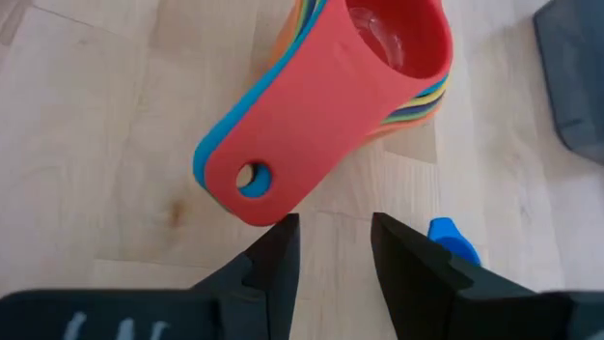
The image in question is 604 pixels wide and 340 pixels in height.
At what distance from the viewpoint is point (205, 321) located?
36mm

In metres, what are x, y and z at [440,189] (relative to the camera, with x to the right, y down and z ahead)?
(0.093, 0.013, 0.209)

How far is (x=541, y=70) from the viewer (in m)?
0.328

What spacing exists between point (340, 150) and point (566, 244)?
0.898 feet

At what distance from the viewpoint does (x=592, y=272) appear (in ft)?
0.880

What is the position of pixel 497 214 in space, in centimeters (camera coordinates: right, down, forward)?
(14.6, 3.3, 23.0)

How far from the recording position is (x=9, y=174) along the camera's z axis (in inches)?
4.41

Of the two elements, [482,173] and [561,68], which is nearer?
[482,173]

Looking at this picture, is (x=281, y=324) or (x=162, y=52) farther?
(x=162, y=52)

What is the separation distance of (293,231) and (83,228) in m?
0.085

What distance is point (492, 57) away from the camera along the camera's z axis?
288 millimetres

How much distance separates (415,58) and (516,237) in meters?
0.177

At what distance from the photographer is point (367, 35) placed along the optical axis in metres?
0.142

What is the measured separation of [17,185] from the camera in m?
0.112

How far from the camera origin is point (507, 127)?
0.880 ft

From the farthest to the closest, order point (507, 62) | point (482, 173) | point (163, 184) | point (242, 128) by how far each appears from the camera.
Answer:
point (507, 62) > point (482, 173) > point (163, 184) > point (242, 128)

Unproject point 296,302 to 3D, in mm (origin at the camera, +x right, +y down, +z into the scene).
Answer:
(-3, 62, 146)

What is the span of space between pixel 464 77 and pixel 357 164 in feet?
0.481

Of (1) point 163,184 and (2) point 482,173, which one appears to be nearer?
(1) point 163,184

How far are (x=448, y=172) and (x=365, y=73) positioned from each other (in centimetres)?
14.1

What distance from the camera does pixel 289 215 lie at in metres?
0.102

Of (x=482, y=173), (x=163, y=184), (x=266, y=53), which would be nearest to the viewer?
(x=163, y=184)

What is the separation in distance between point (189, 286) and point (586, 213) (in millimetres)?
354
